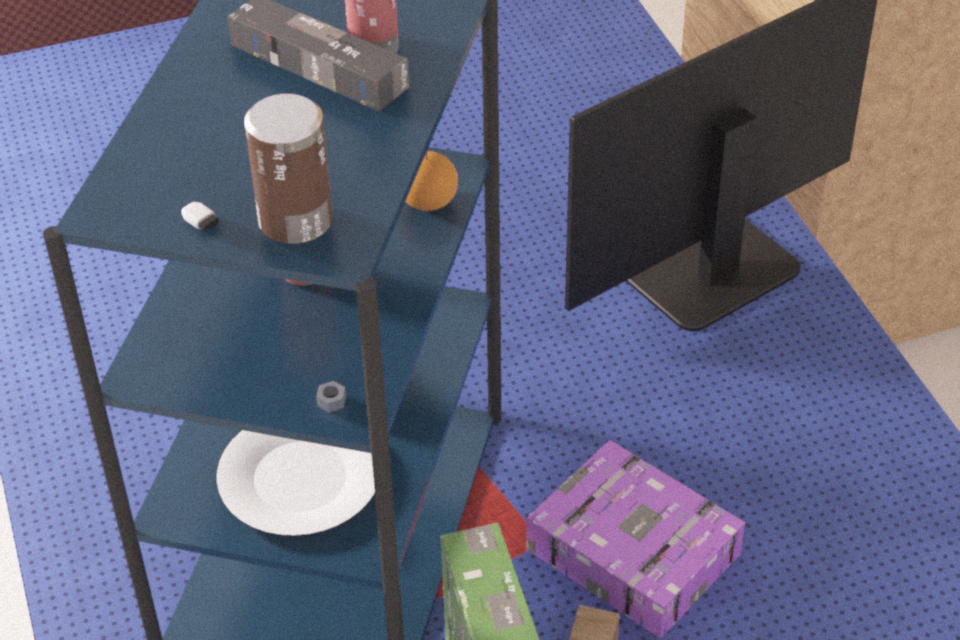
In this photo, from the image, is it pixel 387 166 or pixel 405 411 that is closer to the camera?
pixel 387 166

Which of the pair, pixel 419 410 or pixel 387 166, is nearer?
pixel 387 166

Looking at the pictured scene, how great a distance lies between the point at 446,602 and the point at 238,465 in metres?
0.278

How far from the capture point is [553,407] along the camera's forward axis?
227.9cm

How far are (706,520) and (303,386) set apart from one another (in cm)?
59.2

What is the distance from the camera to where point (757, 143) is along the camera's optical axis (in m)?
2.343

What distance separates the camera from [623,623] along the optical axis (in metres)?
2.033

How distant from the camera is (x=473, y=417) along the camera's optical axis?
2253 mm

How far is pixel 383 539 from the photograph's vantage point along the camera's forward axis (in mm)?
1734

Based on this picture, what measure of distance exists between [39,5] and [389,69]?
4.424 ft

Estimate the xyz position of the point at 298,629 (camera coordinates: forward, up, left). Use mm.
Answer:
(2020, -360, 211)

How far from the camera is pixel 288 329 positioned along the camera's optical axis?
5.788 feet

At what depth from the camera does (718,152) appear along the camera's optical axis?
226.8 cm

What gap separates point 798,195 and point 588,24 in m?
0.533

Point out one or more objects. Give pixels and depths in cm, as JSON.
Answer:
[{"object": "plug", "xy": [200, 216], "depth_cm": 154.6}, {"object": "nut", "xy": [329, 391], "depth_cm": 169.4}]

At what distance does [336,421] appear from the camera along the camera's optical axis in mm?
1673

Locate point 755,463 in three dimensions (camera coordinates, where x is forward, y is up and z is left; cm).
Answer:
(220.5, -18.2, -35.0)

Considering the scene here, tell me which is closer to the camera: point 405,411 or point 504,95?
point 405,411
